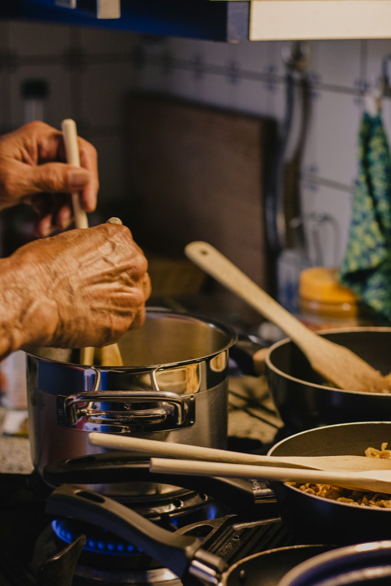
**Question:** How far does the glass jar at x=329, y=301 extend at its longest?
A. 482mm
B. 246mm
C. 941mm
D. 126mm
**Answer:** D

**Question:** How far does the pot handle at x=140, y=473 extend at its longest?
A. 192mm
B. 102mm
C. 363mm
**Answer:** A

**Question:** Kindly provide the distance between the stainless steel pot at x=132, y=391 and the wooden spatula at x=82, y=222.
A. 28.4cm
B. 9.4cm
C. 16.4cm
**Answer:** A

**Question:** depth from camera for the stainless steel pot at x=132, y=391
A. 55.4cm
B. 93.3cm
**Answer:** B

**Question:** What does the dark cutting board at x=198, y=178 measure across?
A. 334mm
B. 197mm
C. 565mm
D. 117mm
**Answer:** A

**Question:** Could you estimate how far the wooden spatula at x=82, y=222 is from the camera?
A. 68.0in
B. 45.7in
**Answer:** B

